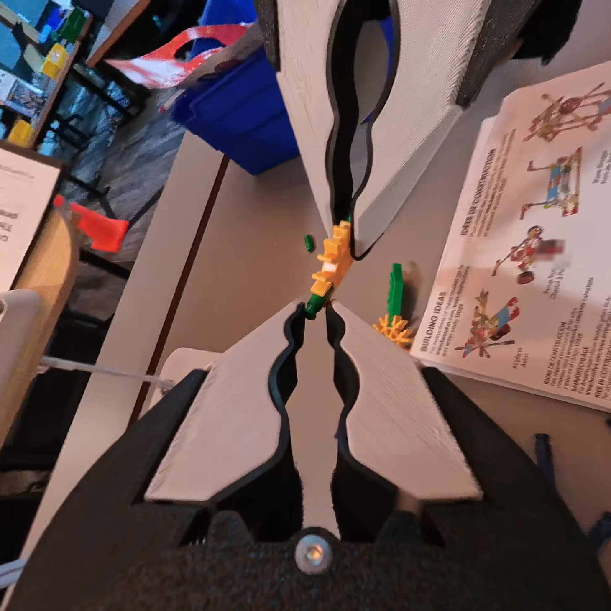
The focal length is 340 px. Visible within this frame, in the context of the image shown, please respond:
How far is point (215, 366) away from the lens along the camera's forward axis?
9.6cm

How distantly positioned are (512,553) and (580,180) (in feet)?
0.673

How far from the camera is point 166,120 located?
3.408 m

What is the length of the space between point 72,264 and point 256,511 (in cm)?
20.5

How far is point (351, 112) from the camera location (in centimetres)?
12.3

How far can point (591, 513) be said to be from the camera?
13.5cm

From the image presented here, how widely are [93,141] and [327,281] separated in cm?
603.8

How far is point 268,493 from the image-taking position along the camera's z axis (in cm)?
6.7

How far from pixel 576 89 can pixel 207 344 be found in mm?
349

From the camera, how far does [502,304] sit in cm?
18.2

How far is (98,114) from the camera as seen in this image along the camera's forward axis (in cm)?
506.3

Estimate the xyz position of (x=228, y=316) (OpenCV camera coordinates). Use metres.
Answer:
(-0.080, 0.015, 0.357)

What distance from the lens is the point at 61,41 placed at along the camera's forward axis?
3897 mm

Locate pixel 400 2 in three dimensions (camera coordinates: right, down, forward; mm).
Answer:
(24, -76, 93)

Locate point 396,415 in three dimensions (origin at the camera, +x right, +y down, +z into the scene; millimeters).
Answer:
(22, 27, 77)

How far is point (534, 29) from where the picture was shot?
98 millimetres

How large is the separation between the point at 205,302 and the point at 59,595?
1.161 feet

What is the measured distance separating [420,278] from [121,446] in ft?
0.683
